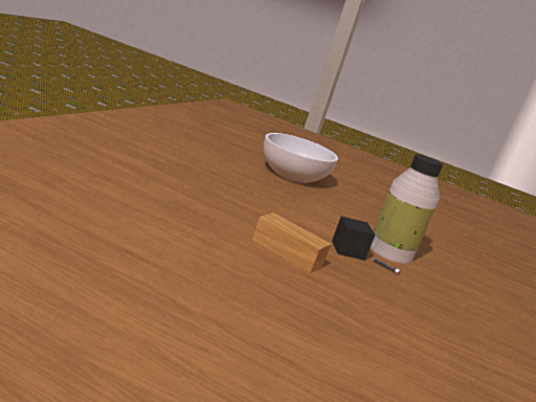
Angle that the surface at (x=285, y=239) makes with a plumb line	1 degree
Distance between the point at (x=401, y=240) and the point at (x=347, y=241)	64 mm
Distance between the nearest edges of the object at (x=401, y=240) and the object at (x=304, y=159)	129 mm
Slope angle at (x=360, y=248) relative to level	90 degrees
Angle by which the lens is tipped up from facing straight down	70 degrees
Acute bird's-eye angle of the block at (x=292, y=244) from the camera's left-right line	35 degrees
